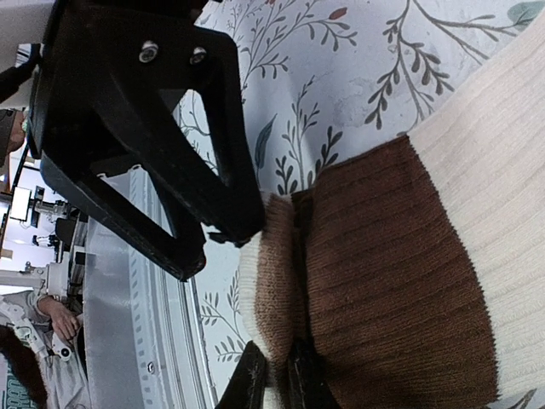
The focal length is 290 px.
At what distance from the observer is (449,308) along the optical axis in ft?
0.20

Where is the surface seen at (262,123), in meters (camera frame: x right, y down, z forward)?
(-0.006, -0.042, 0.150)

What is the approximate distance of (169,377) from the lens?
0.574 feet

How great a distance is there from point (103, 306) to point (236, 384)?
0.38 m

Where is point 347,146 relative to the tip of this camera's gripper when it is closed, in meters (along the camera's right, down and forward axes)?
(0.026, -0.074, 0.013)

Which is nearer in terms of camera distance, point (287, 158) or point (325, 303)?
point (325, 303)

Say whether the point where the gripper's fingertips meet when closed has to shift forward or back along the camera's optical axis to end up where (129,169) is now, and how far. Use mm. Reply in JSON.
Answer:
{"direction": "forward", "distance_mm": 27}

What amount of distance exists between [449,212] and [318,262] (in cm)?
4.2

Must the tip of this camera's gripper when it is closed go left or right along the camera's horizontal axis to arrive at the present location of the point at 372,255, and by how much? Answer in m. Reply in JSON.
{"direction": "right", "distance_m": 0.027}

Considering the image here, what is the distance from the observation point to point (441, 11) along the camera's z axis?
8.2cm

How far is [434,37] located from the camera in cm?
8.4

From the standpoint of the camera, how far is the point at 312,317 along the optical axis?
0.09 meters

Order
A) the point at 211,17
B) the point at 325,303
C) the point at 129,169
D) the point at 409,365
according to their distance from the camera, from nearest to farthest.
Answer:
1. the point at 409,365
2. the point at 325,303
3. the point at 129,169
4. the point at 211,17

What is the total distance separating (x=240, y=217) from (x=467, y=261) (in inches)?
2.50

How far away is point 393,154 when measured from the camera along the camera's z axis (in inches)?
3.31

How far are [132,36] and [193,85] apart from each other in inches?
1.43

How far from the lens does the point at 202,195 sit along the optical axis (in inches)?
2.98

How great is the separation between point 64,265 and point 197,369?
82.9cm

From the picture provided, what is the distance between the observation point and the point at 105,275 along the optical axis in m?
0.36

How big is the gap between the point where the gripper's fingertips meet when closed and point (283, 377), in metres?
0.02

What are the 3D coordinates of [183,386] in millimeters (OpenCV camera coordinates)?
(-60, 122, 159)

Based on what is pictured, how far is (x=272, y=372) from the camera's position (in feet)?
0.25

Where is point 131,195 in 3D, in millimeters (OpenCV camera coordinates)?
(-165, -8, 309)

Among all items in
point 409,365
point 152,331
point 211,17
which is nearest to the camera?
point 409,365

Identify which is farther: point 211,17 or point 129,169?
point 211,17

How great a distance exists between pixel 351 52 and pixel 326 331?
0.365 feet

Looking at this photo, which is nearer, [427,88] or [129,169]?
[427,88]
